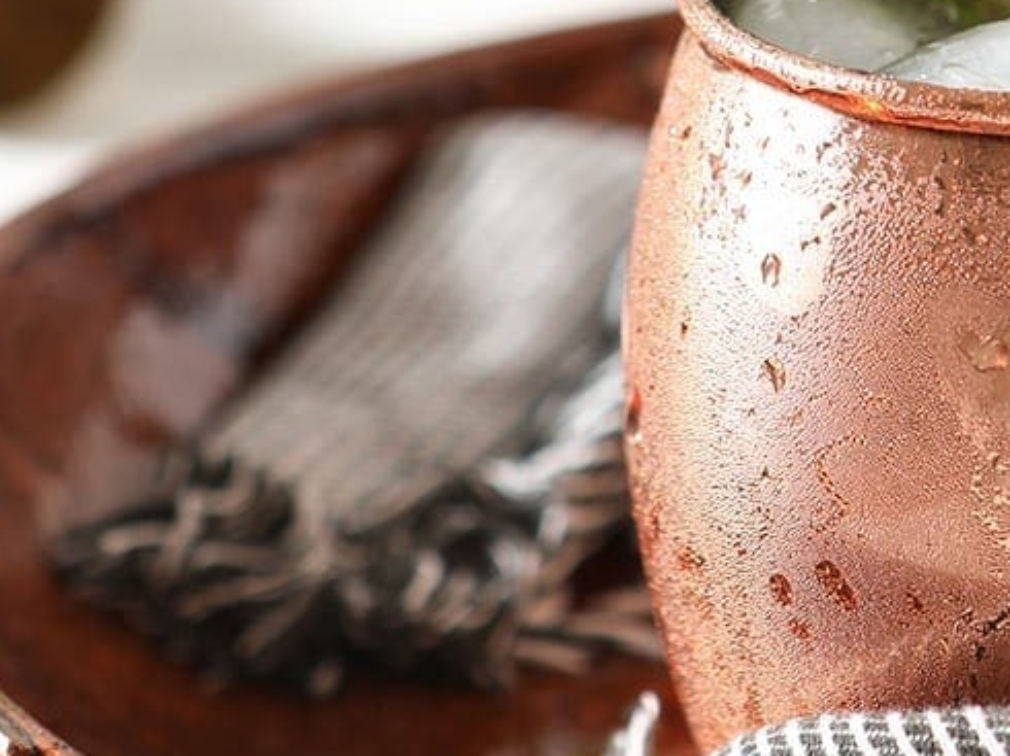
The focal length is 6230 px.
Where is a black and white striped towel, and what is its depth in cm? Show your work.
Pixel: (409, 441)
Edges: (209, 680), (640, 139)
Span in the image = √((640 − 209)² + (680 − 139)²) = 692 px
Actual span ≈ 7.3 cm
Distance from the camera = focal length × actual span / span in the image = 6230 × 7.3 / 692 = 65.7 cm
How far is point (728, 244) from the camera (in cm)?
53.1
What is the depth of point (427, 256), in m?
0.684
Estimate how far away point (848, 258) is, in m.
0.521
